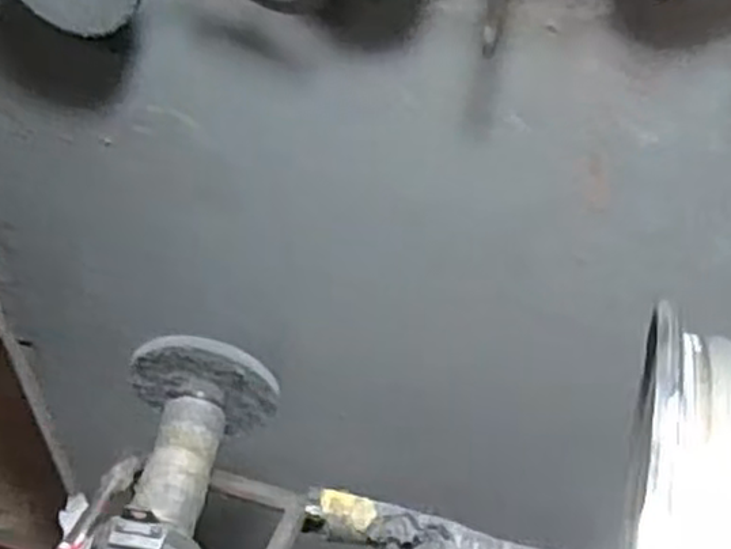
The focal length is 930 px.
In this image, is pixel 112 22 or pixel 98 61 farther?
pixel 98 61

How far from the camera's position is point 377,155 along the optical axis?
0.85 metres

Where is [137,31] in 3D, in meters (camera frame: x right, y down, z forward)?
(-0.201, -0.211, 0.824)

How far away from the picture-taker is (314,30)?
779 millimetres

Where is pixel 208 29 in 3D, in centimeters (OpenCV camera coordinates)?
(-13.6, -20.8, 81.0)

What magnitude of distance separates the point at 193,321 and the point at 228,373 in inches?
7.11

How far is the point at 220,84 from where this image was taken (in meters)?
0.84

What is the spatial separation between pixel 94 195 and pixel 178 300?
15.0 cm

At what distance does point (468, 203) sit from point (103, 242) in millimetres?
378

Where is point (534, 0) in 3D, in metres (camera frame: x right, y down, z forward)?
(0.120, -0.197, 0.715)

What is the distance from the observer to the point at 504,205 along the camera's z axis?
852 millimetres

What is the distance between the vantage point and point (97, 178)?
911mm

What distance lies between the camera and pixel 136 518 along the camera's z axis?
2.318ft

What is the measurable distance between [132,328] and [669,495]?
2.411 ft

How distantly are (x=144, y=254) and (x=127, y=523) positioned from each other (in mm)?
337

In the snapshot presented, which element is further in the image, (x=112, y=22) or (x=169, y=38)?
(x=169, y=38)

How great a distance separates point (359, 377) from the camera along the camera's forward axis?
3.296ft

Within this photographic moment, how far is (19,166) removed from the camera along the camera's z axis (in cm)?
91.6

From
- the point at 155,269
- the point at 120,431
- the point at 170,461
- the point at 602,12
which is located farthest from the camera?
the point at 120,431

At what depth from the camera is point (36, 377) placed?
1129 millimetres

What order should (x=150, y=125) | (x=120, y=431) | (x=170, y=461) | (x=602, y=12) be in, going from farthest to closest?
1. (x=120, y=431)
2. (x=150, y=125)
3. (x=170, y=461)
4. (x=602, y=12)

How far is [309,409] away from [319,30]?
0.43m

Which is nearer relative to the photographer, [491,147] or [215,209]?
[491,147]
